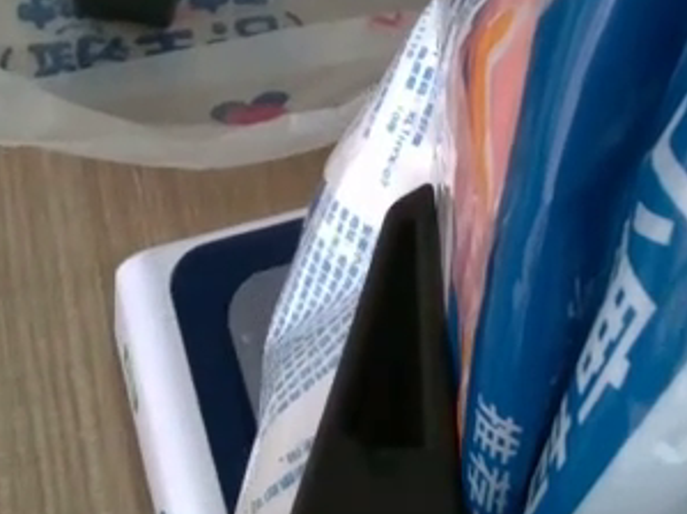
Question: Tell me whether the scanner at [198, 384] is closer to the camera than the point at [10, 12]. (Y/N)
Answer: Y

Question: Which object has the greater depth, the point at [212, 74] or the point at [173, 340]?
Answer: point at [212, 74]

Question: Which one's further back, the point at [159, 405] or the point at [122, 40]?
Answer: point at [122, 40]

